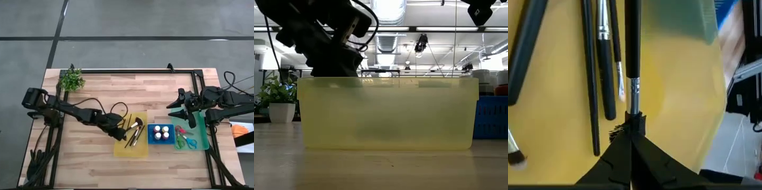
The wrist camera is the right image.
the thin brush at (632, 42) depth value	9.3 centimetres
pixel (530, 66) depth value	12.9 centimetres
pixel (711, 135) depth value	21.3 centimetres
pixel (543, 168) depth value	14.2 centimetres
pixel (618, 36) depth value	17.6 centimetres
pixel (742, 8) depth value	49.5 centimetres
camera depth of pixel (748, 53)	55.1 centimetres
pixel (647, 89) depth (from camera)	23.5 centimetres
